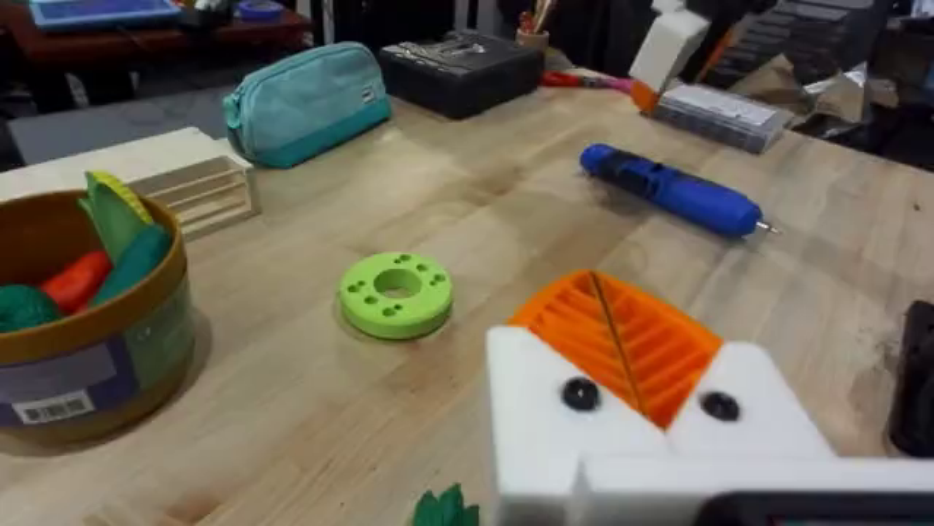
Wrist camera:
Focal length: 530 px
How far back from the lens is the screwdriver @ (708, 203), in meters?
0.541 meters
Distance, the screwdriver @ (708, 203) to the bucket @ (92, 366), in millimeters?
528 millimeters
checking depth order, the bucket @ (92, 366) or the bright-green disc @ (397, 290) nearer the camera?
the bucket
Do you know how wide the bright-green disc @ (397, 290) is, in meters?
0.085 meters
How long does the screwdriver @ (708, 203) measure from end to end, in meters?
0.223 meters
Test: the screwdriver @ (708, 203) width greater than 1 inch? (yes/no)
yes
